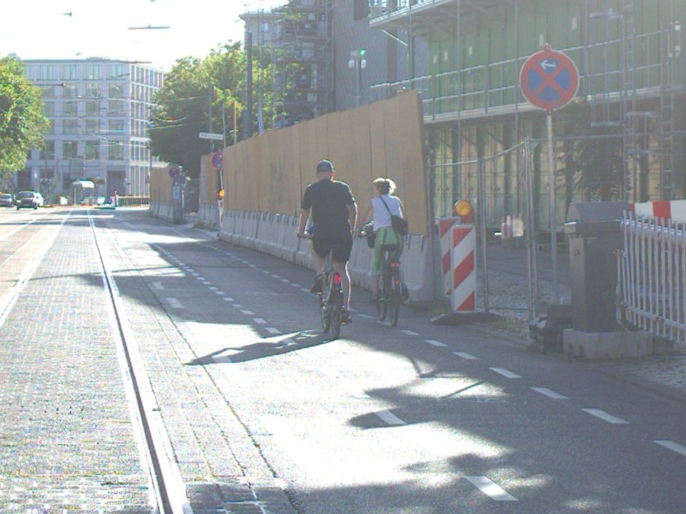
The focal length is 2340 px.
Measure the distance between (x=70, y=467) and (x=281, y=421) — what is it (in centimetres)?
288

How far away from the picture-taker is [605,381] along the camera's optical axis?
19654 millimetres

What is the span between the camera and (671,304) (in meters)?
20.0

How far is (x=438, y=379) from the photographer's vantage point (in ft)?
63.5

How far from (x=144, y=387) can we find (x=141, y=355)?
3.31m

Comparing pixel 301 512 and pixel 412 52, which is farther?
pixel 412 52

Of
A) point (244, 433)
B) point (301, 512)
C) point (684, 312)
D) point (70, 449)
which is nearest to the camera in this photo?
point (301, 512)

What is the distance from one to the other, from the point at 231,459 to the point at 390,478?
3.19 feet

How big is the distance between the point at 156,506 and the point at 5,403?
537cm

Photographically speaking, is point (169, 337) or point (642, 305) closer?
point (642, 305)

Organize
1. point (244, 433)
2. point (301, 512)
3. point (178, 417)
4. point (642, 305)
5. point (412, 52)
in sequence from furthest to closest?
point (412, 52) → point (642, 305) → point (178, 417) → point (244, 433) → point (301, 512)

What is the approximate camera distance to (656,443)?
14.7 metres

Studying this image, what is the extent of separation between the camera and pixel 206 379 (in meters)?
18.8

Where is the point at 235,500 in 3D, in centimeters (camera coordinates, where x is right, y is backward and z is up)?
(-54, -1171, -121)

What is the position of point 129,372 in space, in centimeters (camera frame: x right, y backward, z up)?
(-177, -1943, -96)

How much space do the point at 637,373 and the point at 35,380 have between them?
17.5 feet

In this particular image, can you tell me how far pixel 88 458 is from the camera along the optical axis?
13.3 m

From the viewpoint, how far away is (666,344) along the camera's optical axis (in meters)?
21.5

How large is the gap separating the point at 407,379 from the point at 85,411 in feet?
12.8

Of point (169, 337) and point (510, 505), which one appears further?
point (169, 337)

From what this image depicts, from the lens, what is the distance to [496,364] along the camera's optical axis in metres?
20.9

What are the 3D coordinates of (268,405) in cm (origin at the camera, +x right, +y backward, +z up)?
(-53, -1680, -106)

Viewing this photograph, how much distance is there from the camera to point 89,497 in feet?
38.0
